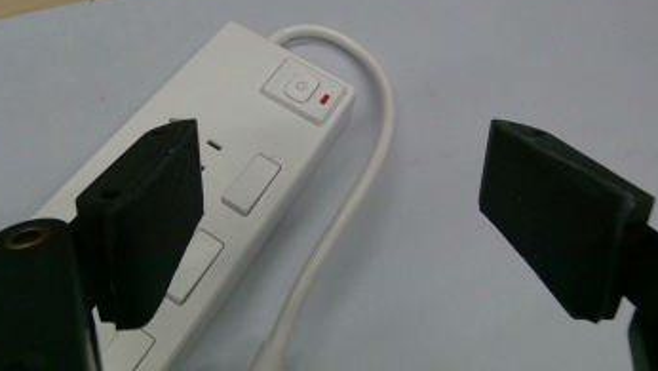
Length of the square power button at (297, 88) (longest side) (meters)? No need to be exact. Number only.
0.04
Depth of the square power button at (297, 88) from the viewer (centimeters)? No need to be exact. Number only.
22
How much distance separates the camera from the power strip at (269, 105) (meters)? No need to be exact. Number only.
0.21
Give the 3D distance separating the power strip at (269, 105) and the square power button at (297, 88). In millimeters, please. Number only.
18
